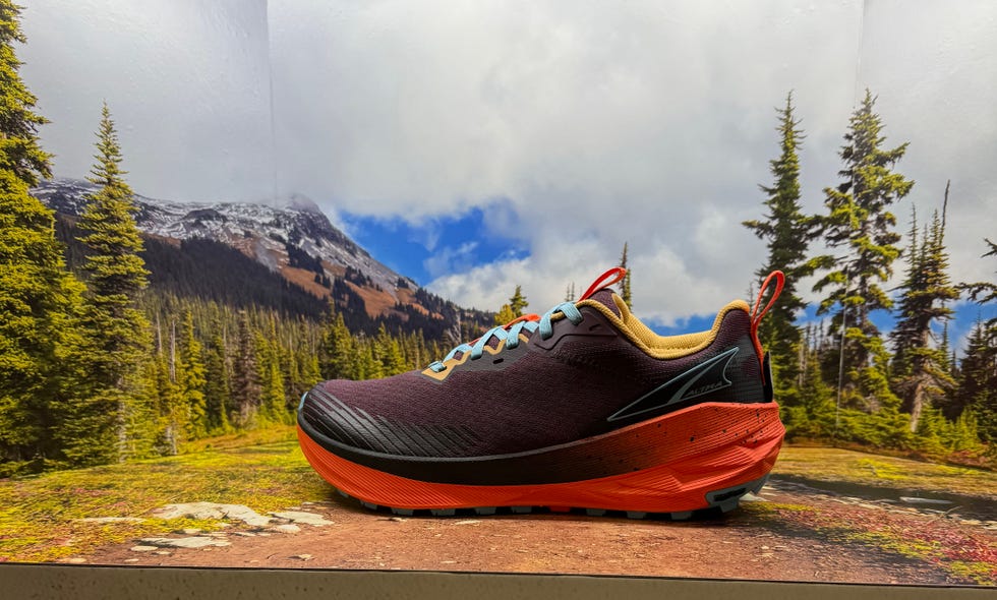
Tell me the distance between the camera and the shoe upper near (542, 385). Approx. 0.324 meters
Tell me the distance between the camera and the trail running shoe near (559, 419). Approx. 0.318 meters
Tell me the distance between the camera and the spot at pixel (11, 255). Approx. 0.460 meters
Tell me the distance between the camera and the spot at pixel (739, 392). Approx. 0.317 meters
Tell me the distance between the camera and the spot at pixel (15, 235). Approx. 0.464 meters
Tell me the distance between the camera and the spot at pixel (36, 176). Approx. 0.475 meters
What's the distance between the trail running shoe near (559, 419) and the spot at pixel (36, 176)? Approx. 0.520 meters
Let me check the distance from the spot at pixel (11, 255) to the shoe upper near (542, 385). Approx. 0.487 meters
